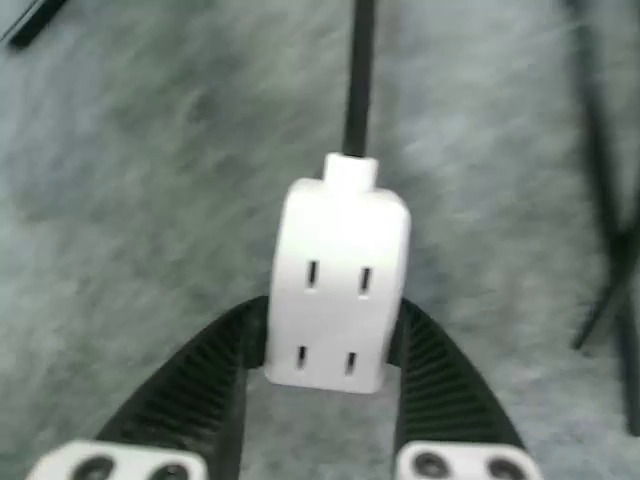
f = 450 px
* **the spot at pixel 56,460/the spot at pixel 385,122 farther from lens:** The spot at pixel 385,122.
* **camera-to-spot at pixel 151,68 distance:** 0.135 m.
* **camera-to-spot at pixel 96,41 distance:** 0.135 m.
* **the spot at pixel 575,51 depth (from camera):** 0.125 m.
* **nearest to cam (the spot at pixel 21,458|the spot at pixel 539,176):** The spot at pixel 539,176.
